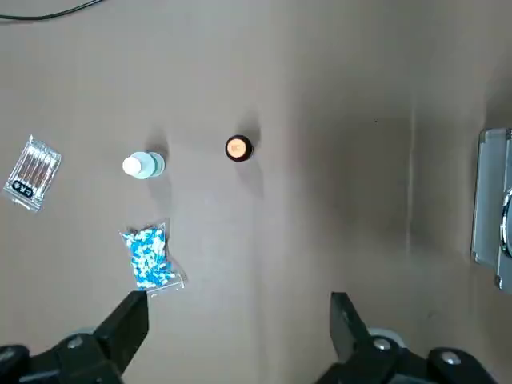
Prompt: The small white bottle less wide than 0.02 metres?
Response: no

